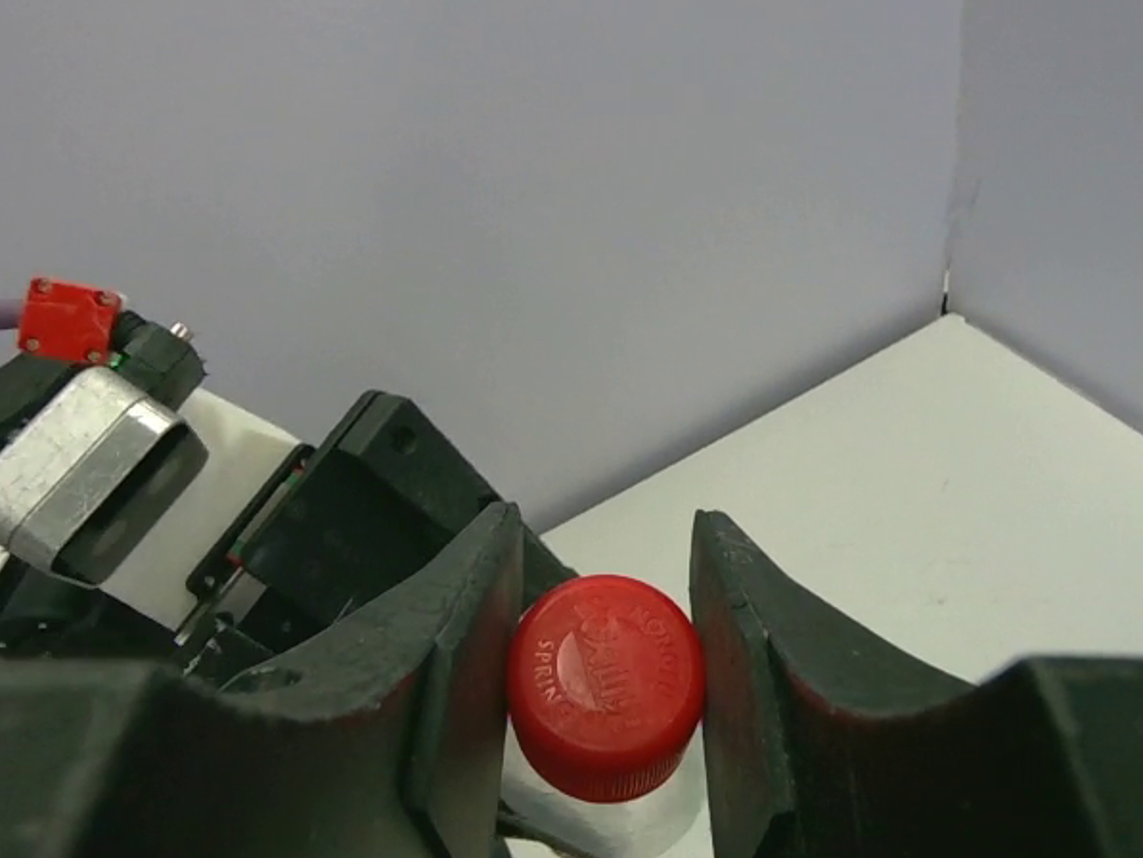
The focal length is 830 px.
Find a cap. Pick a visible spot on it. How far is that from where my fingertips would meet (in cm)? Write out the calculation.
Where the fingertips would meet: at (604, 522), depth ≈ 14.9 cm
Cap: at (607, 678), depth ≈ 11.4 cm
Forward = object depth − fingertip depth = 11.4 − 14.9 = -3.5 cm
Right of the fingertips ≈ 0.1 cm
Down from the fingertips ≈ 1.7 cm
Total distance = √(forward² + right² + down²) = √((-3.5)² + 0.1² + 1.7²) = 3.9 cm
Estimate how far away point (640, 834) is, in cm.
21.4
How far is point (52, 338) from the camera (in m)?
0.19
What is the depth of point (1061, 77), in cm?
70.3
